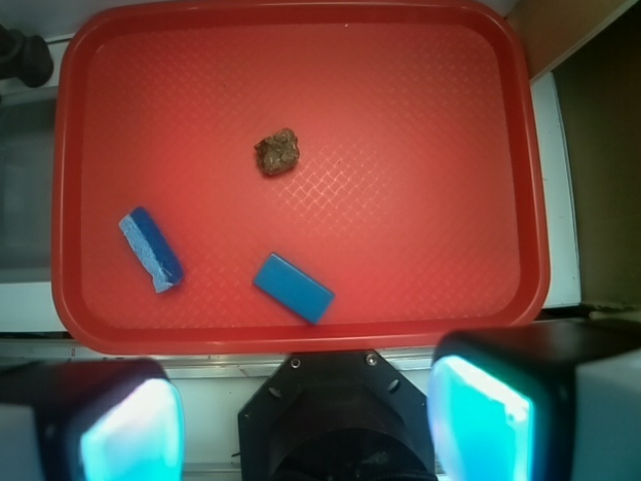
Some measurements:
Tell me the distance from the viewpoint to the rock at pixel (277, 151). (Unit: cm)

approximately 26.4 centimeters

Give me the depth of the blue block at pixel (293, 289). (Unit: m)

approximately 0.255 meters

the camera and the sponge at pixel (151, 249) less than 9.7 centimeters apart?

no

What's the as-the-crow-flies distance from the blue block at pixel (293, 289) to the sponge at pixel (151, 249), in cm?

approximately 10.8 centimeters

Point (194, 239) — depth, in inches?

approximately 10.3 inches

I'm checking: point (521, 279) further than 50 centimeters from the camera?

no

